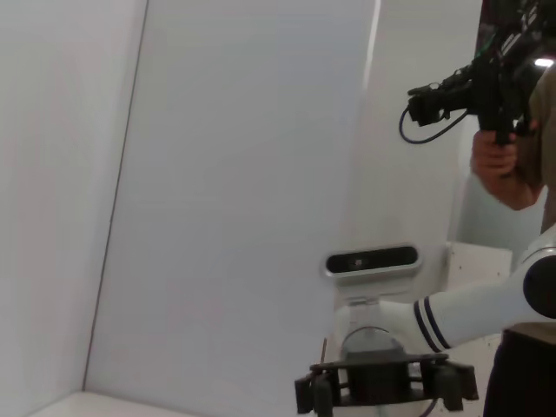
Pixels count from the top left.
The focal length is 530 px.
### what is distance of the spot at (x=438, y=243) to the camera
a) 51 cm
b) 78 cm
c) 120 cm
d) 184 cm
d) 184 cm

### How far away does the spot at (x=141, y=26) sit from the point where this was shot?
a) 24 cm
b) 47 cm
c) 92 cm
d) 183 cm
c) 92 cm

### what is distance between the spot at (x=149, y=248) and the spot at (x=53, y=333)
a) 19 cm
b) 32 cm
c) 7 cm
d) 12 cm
a) 19 cm

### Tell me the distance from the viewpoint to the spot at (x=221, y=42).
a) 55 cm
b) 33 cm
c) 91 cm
c) 91 cm

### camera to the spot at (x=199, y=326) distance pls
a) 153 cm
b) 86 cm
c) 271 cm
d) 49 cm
b) 86 cm

